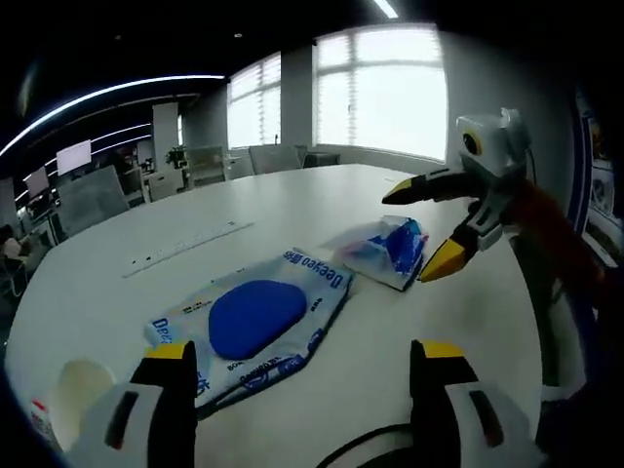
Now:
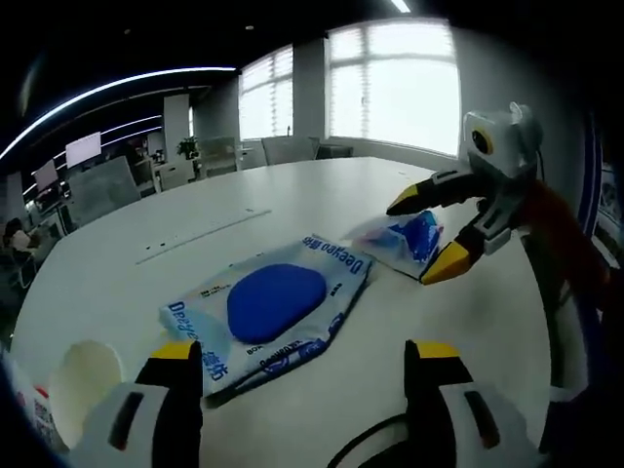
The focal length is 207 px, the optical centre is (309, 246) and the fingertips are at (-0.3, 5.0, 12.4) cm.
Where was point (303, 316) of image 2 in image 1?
[283, 332]
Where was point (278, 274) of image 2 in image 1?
[259, 290]
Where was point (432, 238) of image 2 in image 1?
[416, 247]
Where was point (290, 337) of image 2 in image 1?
[269, 353]
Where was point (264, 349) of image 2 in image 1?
[244, 365]
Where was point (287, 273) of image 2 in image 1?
[268, 289]
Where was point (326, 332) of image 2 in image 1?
[305, 349]
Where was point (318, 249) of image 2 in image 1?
[299, 263]
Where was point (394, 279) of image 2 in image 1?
[376, 291]
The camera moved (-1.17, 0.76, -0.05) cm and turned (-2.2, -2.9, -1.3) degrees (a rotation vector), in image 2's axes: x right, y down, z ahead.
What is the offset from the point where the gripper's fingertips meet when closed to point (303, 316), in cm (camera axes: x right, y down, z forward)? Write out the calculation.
Same point in image 1: (283, 332)
Lens distortion: too large to triangulate
Depth by eye: about 18.3 cm
Right of the camera: about -0.5 cm
Down from the camera: about 6.4 cm
Offset = (right, down, depth) - fingertips = (-0.5, 6.4, 18.3) - (-0.3, 5.0, 12.4) = (-0.2, 1.4, 5.9) cm
Between the fingers? no
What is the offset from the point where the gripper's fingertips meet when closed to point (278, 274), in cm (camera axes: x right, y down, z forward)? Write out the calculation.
Same point in image 1: (259, 290)
Lens distortion: too large to triangulate
Depth by eye: about 22.2 cm
Right of the camera = (x - centre x) * depth / focal length = (278 - 309) * 22.2 / 207 = -3.3 cm
Down from the camera = (y - centre y) * depth / focal length = (274 - 246) * 22.2 / 207 = 3.0 cm
Offset = (right, down, depth) - fingertips = (-3.3, 3.0, 22.2) - (-0.3, 5.0, 12.4) = (-3.0, -2.0, 9.8) cm
Between the fingers? no
